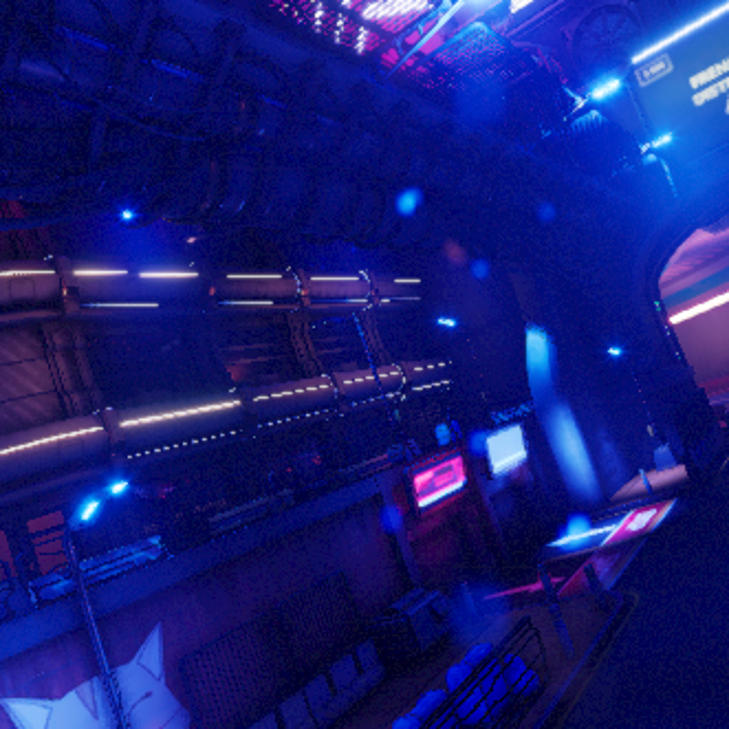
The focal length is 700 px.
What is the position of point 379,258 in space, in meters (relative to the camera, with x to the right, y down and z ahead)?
(1.08, -5.65, 37.64)

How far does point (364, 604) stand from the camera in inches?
746

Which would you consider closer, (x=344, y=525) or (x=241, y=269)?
(x=344, y=525)

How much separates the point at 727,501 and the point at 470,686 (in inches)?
536

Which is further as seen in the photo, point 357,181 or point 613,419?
point 613,419

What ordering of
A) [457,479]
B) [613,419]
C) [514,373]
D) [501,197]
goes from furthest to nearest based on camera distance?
[514,373], [613,419], [457,479], [501,197]

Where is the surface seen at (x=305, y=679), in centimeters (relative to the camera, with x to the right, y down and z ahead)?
(-115, 688, 1608)

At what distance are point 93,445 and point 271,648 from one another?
823cm

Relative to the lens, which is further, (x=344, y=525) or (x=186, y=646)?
(x=344, y=525)

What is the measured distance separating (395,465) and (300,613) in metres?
6.25

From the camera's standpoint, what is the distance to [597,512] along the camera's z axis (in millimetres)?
27519

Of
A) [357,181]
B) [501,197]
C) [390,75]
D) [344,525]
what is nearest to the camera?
[390,75]

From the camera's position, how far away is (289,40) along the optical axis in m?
12.2

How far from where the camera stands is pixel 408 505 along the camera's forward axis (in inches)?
859

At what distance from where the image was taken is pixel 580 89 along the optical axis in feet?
108

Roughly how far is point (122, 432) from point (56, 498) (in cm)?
238

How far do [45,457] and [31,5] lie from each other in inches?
530

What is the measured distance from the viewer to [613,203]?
30.3 meters

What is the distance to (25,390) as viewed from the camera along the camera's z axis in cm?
2119

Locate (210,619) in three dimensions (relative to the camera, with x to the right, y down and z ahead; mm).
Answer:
(-3022, 5269, 15503)

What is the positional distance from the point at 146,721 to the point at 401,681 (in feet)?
18.8

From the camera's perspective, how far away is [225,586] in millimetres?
16056

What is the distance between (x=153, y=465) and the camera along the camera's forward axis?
2313 cm
